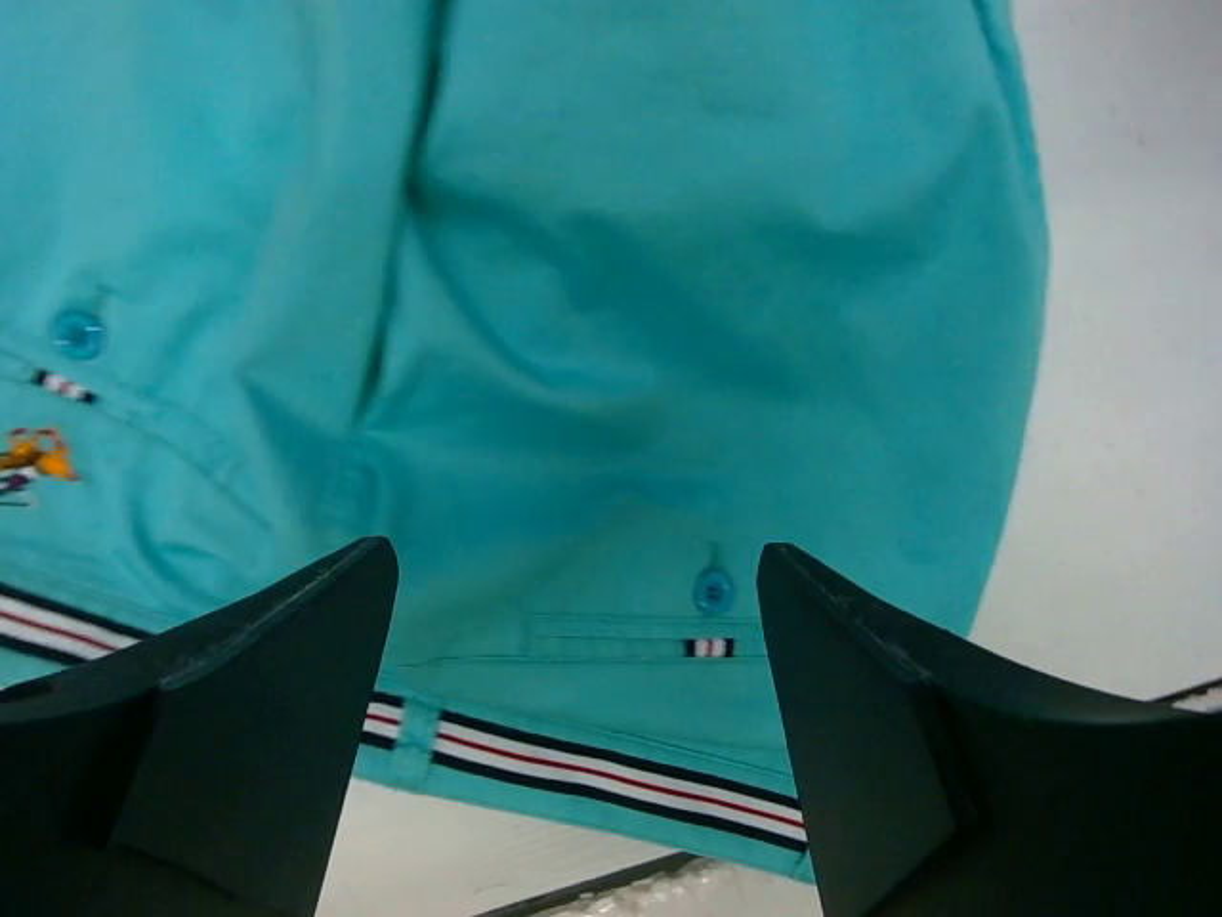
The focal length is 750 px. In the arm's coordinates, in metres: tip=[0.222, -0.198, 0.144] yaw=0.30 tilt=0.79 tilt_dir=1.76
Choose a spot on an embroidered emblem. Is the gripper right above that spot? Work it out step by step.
Embroidered emblem: at (35, 453)
Where the gripper would land: (554, 492)
Gap right in the picture ≈ -0.174 m
Gap up in the picture ≈ 0.012 m
Picture right, in the arm's axes = (cos(yaw), sin(yaw)) = (cos(0.30), sin(0.30)) = (0.955, 0.296)
Picture up, in the arm's axes = (-sin(yaw), cos(yaw)) = (-0.296, 0.955)
Move = gap right × picture right + gap up × picture up = -0.174 × (0.955, 0.296) + 0.012 × (-0.296, 0.955) = (-0.170, -0.040) m
Target = tip + move = (0.222, -0.198) + (-0.170, -0.040) = (0.052, -0.238) m
Distance to move = √((-0.170)² + (-0.040)²) = 0.175 m
Lined up (within 0.02 m)? 0.175 ≥ 0.02, so no
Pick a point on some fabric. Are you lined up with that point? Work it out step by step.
Fabric: at (587, 300)
Where the gripper would land: (554, 492)
Gap right in the picture ≈ 0.009 m
Gap up in the picture ≈ 0.061 m
Picture right, in the arm's axes = (cos(yaw), sin(yaw)) = (cos(0.30), sin(0.30)) = (0.955, 0.296)
Picture up, in the arm's axes = (-sin(yaw), cos(yaw)) = (-0.296, 0.955)
Move = gap right × picture right + gap up × picture up = 0.009 × (0.955, 0.296) + 0.061 × (-0.296, 0.955) = (-0.009, 0.061) m
Target = tip + move = (0.222, -0.198) + (-0.009, 0.061) = (0.213, -0.137) m
Distance to move = √((-0.009)² + 0.061²) = 0.062 m
Lined up (within 0.02 m)? 0.062 ≥ 0.02, so no
